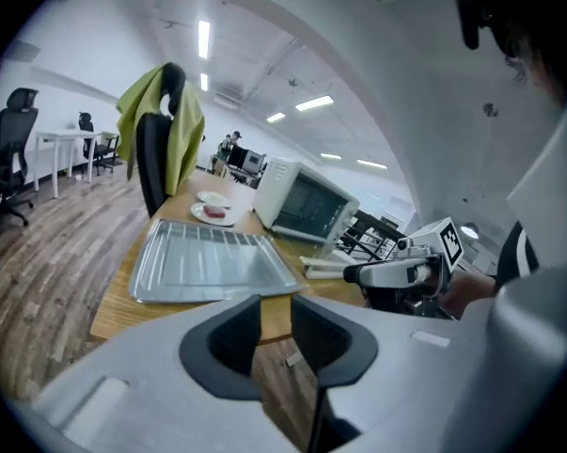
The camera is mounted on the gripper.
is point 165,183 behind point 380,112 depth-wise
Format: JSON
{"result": false}
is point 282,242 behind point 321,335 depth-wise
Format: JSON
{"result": true}
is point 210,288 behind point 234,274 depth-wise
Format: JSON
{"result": false}
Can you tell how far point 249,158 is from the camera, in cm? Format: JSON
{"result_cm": 283.7}
